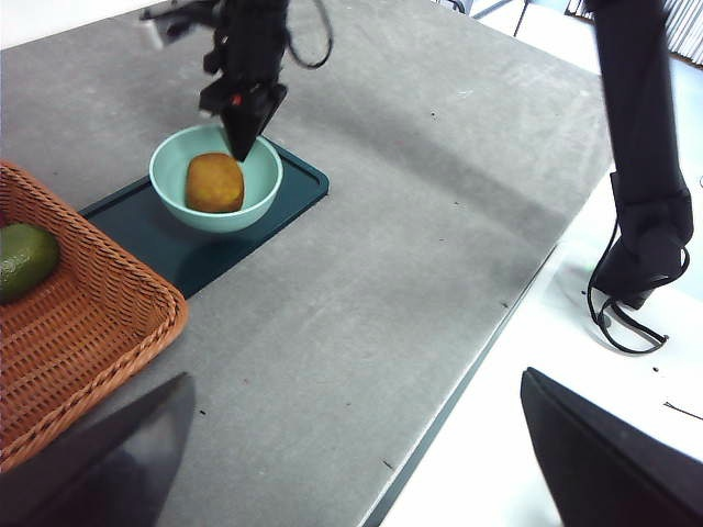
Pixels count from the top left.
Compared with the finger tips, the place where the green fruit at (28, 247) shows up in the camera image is higher.
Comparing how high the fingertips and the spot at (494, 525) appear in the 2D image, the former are higher.
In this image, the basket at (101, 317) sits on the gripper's left.
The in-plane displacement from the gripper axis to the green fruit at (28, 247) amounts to 28.5 cm left and 6.6 cm down.
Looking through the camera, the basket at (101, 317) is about 44.8 cm away.
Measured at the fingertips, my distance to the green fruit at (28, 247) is 42.0 cm.
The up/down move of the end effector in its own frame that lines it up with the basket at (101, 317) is 13.1 cm down.
